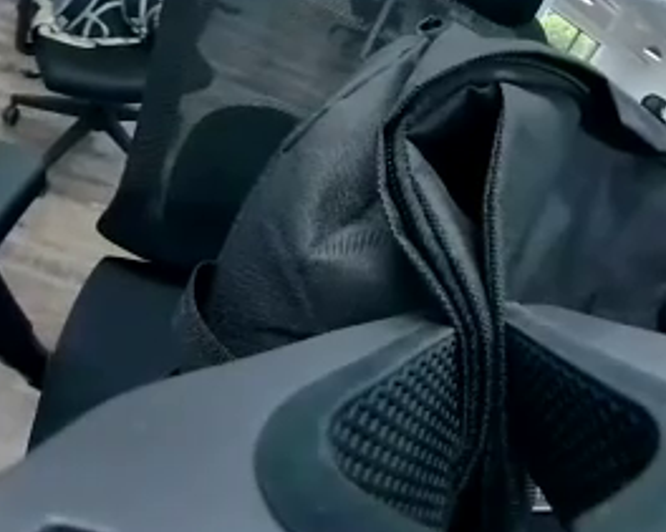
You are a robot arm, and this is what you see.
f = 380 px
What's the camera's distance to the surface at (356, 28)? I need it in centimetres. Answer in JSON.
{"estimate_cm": 42.6}
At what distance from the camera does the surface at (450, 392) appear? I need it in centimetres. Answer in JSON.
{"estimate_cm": 10.6}
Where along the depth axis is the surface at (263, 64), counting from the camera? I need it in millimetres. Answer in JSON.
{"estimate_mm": 443}
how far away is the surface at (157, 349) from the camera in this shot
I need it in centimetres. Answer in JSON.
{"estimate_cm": 57.0}
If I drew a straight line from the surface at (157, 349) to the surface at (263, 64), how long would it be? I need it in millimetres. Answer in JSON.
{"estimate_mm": 406}
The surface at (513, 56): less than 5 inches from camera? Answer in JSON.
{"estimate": true}
